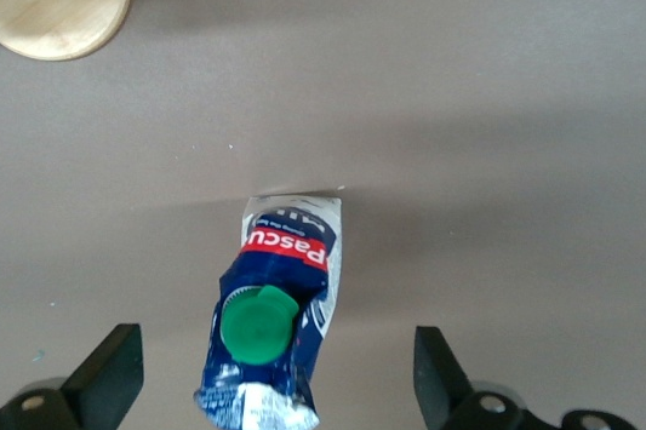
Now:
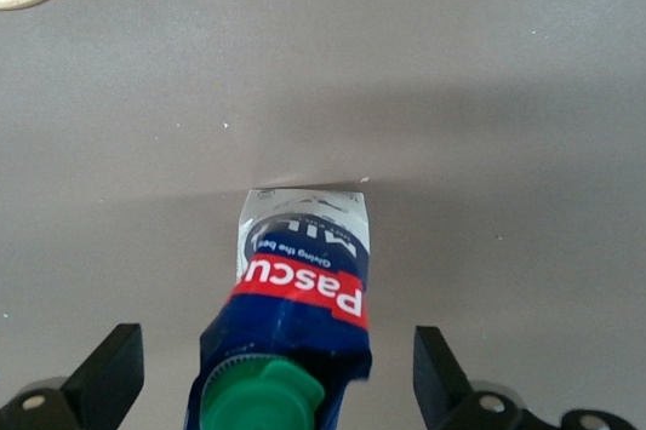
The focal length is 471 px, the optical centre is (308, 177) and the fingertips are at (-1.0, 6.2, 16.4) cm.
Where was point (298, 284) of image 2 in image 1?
[282, 244]
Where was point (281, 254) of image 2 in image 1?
[271, 228]
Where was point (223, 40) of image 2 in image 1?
[228, 81]
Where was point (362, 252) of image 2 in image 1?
[330, 232]
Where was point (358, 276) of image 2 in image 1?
[323, 242]
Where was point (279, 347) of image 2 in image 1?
[270, 281]
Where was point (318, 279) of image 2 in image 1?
[295, 242]
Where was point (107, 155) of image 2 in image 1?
[136, 172]
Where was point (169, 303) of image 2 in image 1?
[184, 289]
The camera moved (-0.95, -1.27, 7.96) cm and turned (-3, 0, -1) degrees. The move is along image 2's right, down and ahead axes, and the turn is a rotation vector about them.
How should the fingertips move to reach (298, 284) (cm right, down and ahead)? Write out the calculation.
Same point in image 1: (282, 244)
Lens distortion: small
Corrected for the turn = (282, 244) rotated by (3, 0, 1) degrees = (281, 219)
Disparity in y = 219 - 284 = -65 px
Pixels from centre = 219 - 177 = 42 px
Depth = (focal length * move down - pixels from centre * move ahead) / disparity = (471 * (-1.27) - 42 * 7.96) / (-65) = (-598.17 - 334.32) / (-65) = -932.49 / (-65) = 14.3 cm
Right of the camera = (x - centre x) * depth / focal length = (298 - 308) * 14.3 / 471 = -0.3 cm
Down from the camera = (y - centre y) * depth / focal length = (284 - 177) * 14.3 / 471 = 3.2 cm
From the fingertips = (right, down, depth) - fingertips = (-0.3, 3.2, 14.3) - (-1.0, 6.2, 16.4) = (0.7, -3.0, -2.1) cm
Between the fingers? no
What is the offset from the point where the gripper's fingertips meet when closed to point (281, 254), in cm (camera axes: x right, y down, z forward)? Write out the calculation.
Same point in image 1: (271, 228)
Lens distortion: small
Corrected for the turn = (271, 228) rotated by (3, 0, 1) degrees = (270, 203)
Disparity in y = 203 - 254 = -51 px
Pixels from centre = 203 - 177 = 26 px
Depth = (focal length * move down - pixels from centre * move ahead) / disparity = (471 * (-1.27) - 26 * 7.96) / (-51) = (-598.17 - 206.96) / (-51) = -805.13 / (-51) = 15.8 cm
Right of the camera = (x - centre x) * depth / focal length = (281 - 308) * 15.8 / 471 = -0.9 cm
Down from the camera = (y - centre y) * depth / focal length = (254 - 177) * 15.8 / 471 = 2.6 cm
From the fingertips = (right, down, depth) - fingertips = (-0.9, 2.6, 15.8) - (-1.0, 6.2, 16.4) = (0.1, -3.6, -0.6) cm
Between the fingers? no
